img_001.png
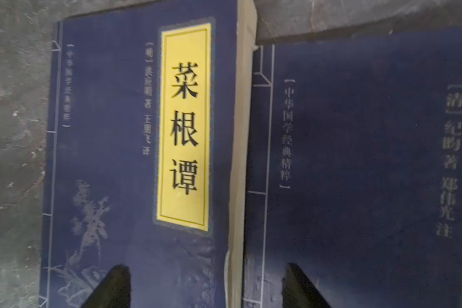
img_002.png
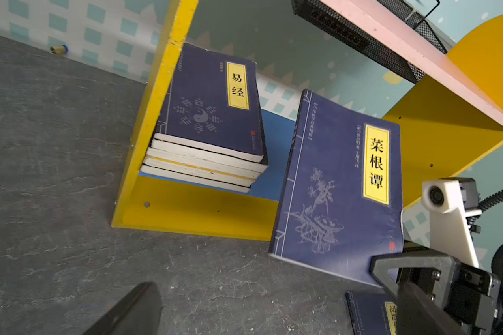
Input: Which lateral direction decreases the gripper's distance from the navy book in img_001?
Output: left
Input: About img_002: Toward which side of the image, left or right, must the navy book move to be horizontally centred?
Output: left
